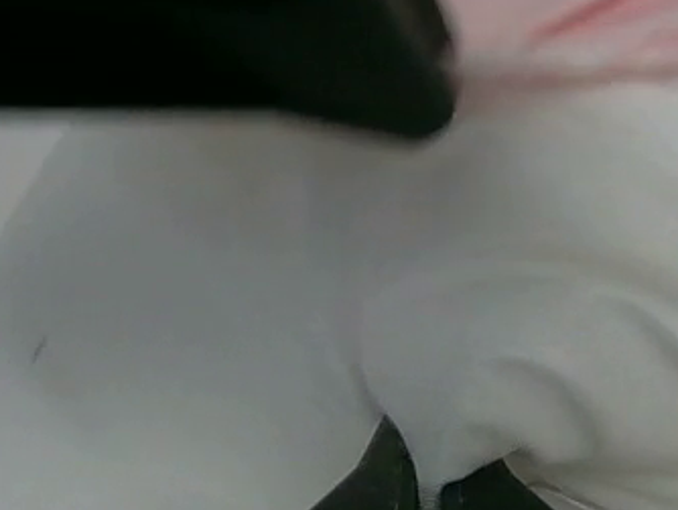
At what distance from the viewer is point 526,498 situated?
0.092 meters

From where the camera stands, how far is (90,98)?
11.6cm

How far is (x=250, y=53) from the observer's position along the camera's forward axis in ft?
0.374

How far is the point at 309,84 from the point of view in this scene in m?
0.120

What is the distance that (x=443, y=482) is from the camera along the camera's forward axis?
101 mm

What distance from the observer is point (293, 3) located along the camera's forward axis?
0.106 metres

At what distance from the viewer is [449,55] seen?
0.428 feet

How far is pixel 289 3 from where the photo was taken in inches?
4.16
